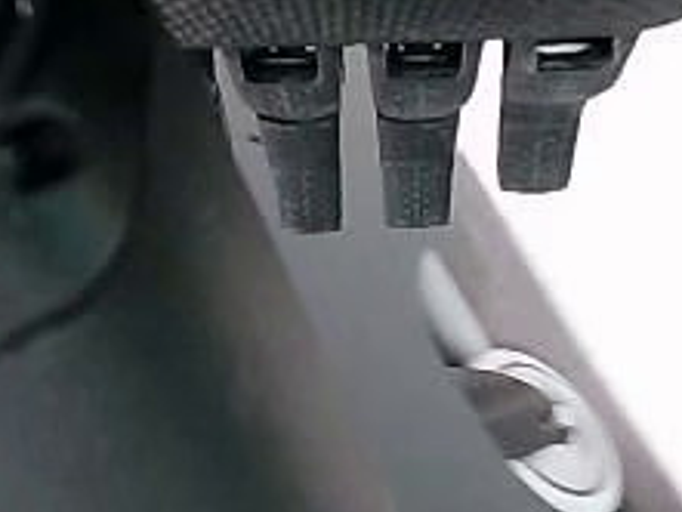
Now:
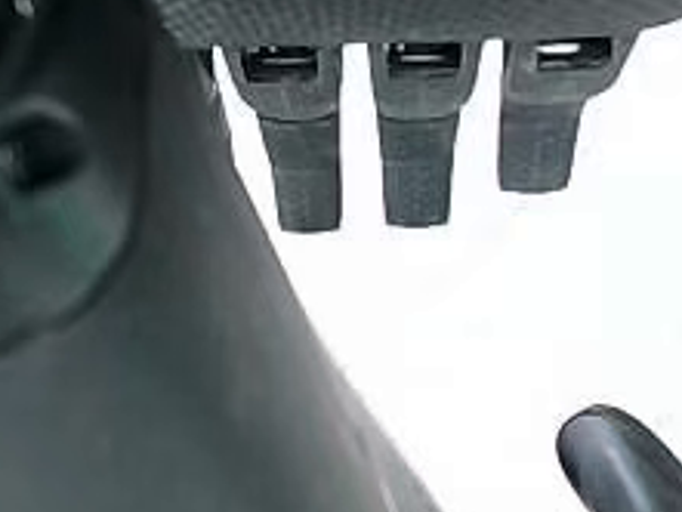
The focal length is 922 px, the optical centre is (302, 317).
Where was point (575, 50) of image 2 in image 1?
on the gripper
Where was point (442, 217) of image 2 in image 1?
on the gripper
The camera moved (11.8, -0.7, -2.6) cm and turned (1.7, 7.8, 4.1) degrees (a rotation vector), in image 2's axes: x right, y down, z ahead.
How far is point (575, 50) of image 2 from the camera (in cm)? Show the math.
In image 1: it moves with the camera, so can't triangulate
Estimated depth ≈ 11.2 cm
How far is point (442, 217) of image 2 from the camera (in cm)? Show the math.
In image 1: it moves with the camera, so can't triangulate
Estimated depth ≈ 18.8 cm
